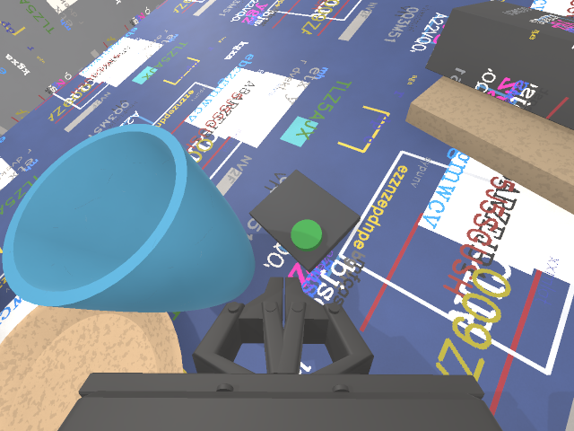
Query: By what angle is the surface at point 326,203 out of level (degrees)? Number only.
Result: 0
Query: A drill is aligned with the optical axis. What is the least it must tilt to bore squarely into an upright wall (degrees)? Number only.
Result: 62
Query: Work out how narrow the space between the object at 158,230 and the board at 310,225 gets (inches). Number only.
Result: 0.6
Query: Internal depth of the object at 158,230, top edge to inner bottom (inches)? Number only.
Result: 4.1
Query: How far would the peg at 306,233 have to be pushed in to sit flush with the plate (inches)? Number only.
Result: 0.3
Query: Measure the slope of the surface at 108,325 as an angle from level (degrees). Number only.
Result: 0
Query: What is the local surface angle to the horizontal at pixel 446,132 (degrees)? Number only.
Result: 90
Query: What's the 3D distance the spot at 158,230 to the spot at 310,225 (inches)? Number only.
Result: 4.3
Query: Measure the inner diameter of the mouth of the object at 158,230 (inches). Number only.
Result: 2.6
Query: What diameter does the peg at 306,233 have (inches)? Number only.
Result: 0.9
